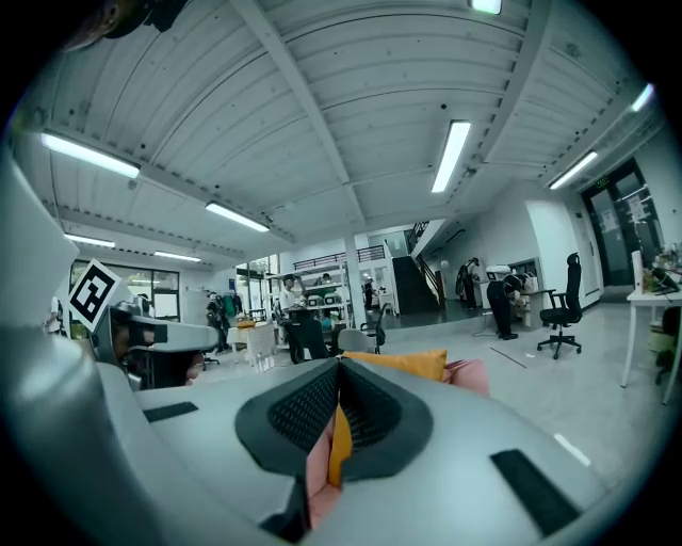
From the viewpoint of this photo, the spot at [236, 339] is 2.7 meters away.
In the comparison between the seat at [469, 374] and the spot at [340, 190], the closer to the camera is the seat at [469, 374].
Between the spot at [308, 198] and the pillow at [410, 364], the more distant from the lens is the spot at [308, 198].
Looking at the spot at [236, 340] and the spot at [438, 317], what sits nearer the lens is the spot at [236, 340].
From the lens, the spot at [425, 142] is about 1.5 meters away.
